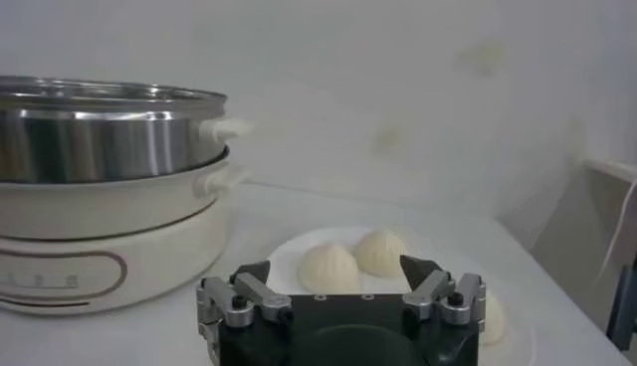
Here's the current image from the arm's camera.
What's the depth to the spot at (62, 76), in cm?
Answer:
78.3 cm
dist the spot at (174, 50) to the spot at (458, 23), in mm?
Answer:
608 mm
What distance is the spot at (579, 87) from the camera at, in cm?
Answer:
62.3 cm
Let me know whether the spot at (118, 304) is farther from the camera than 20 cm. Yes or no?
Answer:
yes
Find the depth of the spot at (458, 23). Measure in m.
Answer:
0.627 m
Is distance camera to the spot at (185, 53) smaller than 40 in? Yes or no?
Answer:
yes
